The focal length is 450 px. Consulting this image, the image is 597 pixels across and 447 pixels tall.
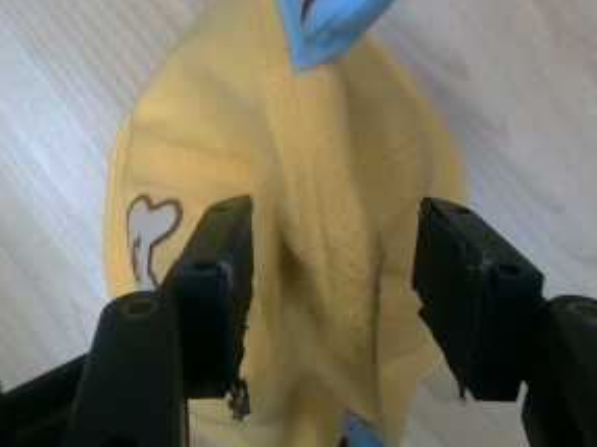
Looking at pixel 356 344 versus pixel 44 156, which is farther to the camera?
pixel 44 156

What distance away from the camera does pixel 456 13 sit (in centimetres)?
22.7

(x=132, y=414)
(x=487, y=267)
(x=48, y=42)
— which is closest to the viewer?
(x=132, y=414)

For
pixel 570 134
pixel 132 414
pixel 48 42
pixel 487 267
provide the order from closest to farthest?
1. pixel 132 414
2. pixel 487 267
3. pixel 48 42
4. pixel 570 134

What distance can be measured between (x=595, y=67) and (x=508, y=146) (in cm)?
6.2

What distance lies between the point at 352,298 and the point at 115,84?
0.601ft

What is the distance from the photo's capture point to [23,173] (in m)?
0.215

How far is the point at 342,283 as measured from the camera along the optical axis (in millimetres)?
85

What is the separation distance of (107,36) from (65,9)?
0.078 ft

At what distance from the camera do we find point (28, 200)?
21.5 cm

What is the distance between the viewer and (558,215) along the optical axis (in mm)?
235

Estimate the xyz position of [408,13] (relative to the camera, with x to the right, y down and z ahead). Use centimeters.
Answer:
(5.5, -10.6, 22.5)

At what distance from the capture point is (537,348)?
0.237 feet

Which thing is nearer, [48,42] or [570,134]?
[48,42]

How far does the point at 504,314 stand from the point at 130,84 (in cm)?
20.1

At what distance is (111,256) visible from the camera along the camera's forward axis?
0.704 ft

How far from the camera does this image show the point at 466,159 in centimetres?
23.0

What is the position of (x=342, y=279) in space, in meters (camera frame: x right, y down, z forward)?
(0.008, 0.010, 0.085)

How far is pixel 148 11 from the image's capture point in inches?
8.49

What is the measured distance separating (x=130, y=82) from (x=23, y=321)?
0.418 ft

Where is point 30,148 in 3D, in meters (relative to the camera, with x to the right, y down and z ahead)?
(-0.130, -0.036, 0.214)

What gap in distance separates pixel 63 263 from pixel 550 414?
21.3cm

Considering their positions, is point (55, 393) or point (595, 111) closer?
point (55, 393)
